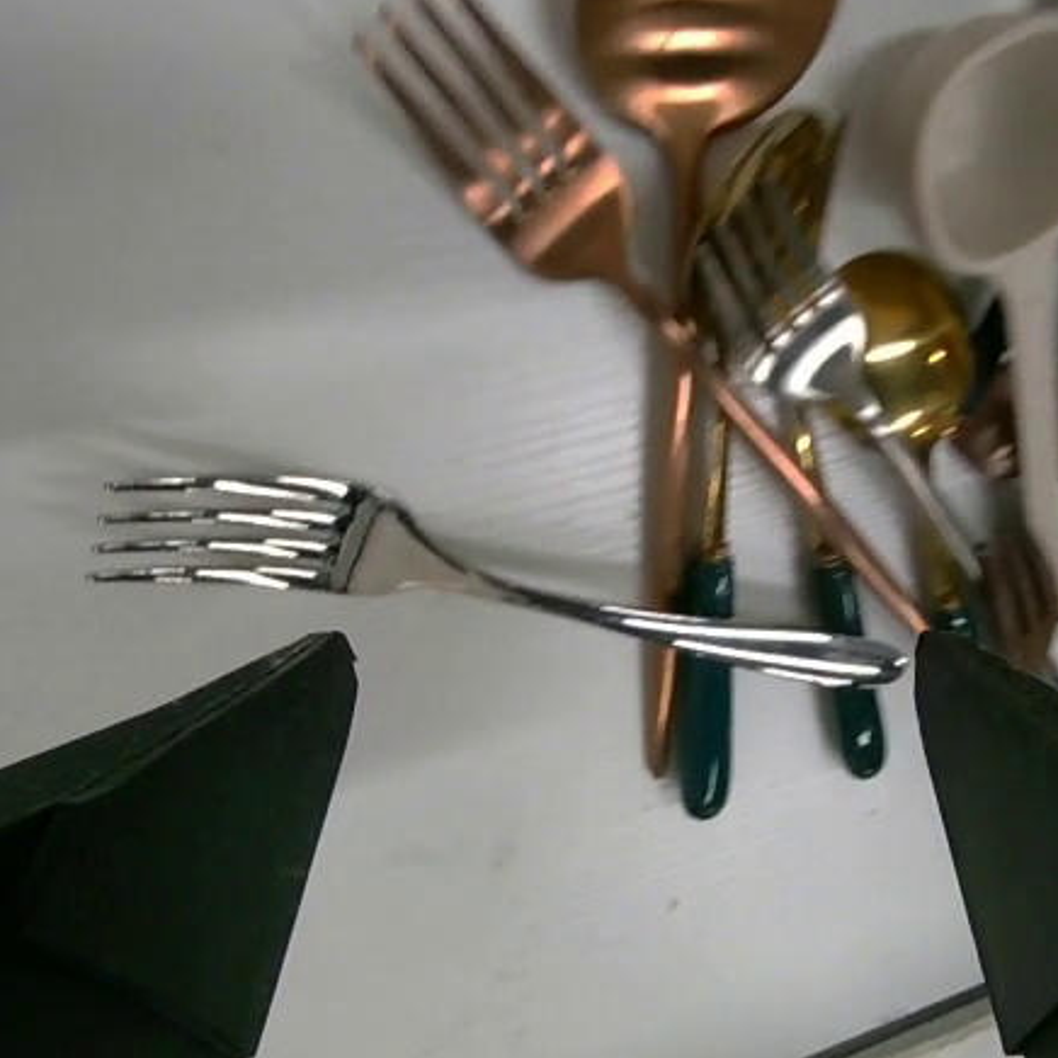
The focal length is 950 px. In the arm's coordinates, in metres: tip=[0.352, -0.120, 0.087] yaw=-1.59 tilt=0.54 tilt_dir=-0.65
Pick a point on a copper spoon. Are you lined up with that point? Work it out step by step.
Copper spoon: pixel (692, 40)
Going straight down, the gripper lands at: (527, 483)
Offset right in the picture ≈ 0.031 m
Offset up in the picture ≈ 0.088 m
Picture right, in the arm's axes = (cos(yaw), sin(yaw)) = (cos(-1.59), sin(-1.59)) = (-0.019, -1.000)
Picture up, in the arm's axes = (-sin(yaw), cos(yaw)) = (1.000, -0.019)
Move = offset right · picture right + offset up · picture up = 0.031 · (-0.019, -1.000) + 0.088 · (1.000, -0.019) = (0.087, -0.033) m
Goal = tip + move = (0.352, -0.120) + (0.087, -0.033) = (0.439, -0.153) m
Length of the move = √(0.087² + (-0.033)²) = 0.093 m
Lined up (within 0.02 m)? 0.093 ≥ 0.02, so no
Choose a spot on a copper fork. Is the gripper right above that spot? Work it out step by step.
Copper fork: pixel (525, 166)
Going straight down, the gripper lands at: (527, 483)
Offset right in the picture ≈ 0.002 m
Offset up in the picture ≈ 0.067 m
Picture right, in the arm's axes = (cos(yaw), sin(yaw)) = (cos(-1.59), sin(-1.59)) = (-0.019, -1.000)
Picture up, in the arm's axes = (-sin(yaw), cos(yaw)) = (1.000, -0.019)
Move = offset right · picture right + offset up · picture up = 0.002 · (-0.019, -1.000) + 0.067 · (1.000, -0.019) = (0.067, -0.003) m
Goal = tip + move = (0.352, -0.120) + (0.067, -0.003) = (0.419, -0.123) m
Length of the move = √(0.067² + (-0.003)²) = 0.067 m
Lined up (within 0.02 m)? 0.067 ≥ 0.02, so no
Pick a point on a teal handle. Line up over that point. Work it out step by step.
Teal handle: pixel (702, 687)
Going straight down, the gripper lands at: (527, 483)
Offset right in the picture ≈ 0.040 m
Offset up in the picture ≈ -0.062 m
Picture right, in the arm's axes = (cos(yaw), sin(yaw)) = (cos(-1.59), sin(-1.59)) = (-0.019, -1.000)
Picture up, in the arm's axes = (-sin(yaw), cos(yaw)) = (1.000, -0.019)
Move = offset right · picture right + offset up · picture up = 0.040 · (-0.019, -1.000) + (-0.062) · (1.000, -0.019) = (-0.063, -0.039) m
Goal = tip + move = (0.352, -0.120) + (-0.063, -0.039) = (0.289, -0.159) m
Length of the move = √((-0.063)² + (-0.039)²) = 0.074 m
Lined up already (within 0.02 m)? 0.074 ≥ 0.02, so no
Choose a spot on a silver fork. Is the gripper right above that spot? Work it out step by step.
Silver fork: pixel (287, 530)
Going straight down, the gripper lands at: (527, 483)
Offset right in the picture ≈ -0.052 m
Offset up in the picture ≈ -0.003 m
Picture right, in the arm's axes = (cos(yaw), sin(yaw)) = (cos(-1.59), sin(-1.59)) = (-0.019, -1.000)
Picture up, in the arm's axes = (-sin(yaw), cos(yaw)) = (1.000, -0.019)
Move = offset right · picture right + offset up · picture up = -0.052 · (-0.019, -1.000) + (-0.003) · (1.000, -0.019) = (-0.002, 0.052) m
Goal = tip + move = (0.352, -0.120) + (-0.002, 0.052) = (0.350, -0.068) m
Length of the move = √((-0.002)² + 0.052²) = 0.052 m
Lined up (within 0.02 m)? 0.052 ≥ 0.02, so no
